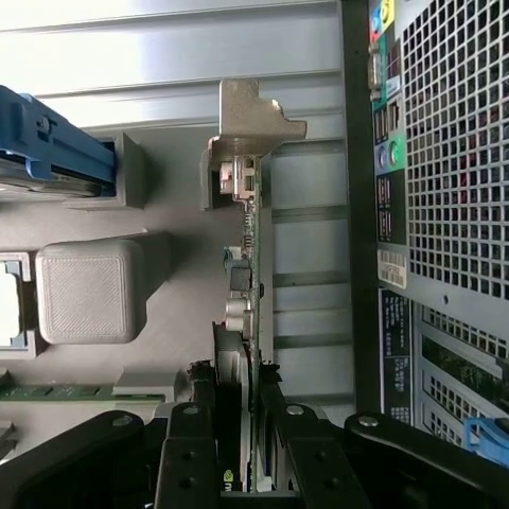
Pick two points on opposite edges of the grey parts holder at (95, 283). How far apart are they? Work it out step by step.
True size ≈ 2.9 cm
Opposite edges: (101, 240), (107, 343)
Size in pixels = sqrt((107 - 101)^2 + (343 - 240)^2) = 103 px
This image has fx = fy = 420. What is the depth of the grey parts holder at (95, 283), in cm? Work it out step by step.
Depth = focal length * true size / size in pixels = 420 * 2.9 / 103 = 11.8 cm
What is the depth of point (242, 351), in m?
0.15
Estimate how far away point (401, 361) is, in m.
0.24
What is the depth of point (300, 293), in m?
0.26
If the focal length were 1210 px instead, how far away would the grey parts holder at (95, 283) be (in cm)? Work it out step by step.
Depth = focal length * true size / size in pixels = 1210 * 2.9 / 103 = 34.1 cm
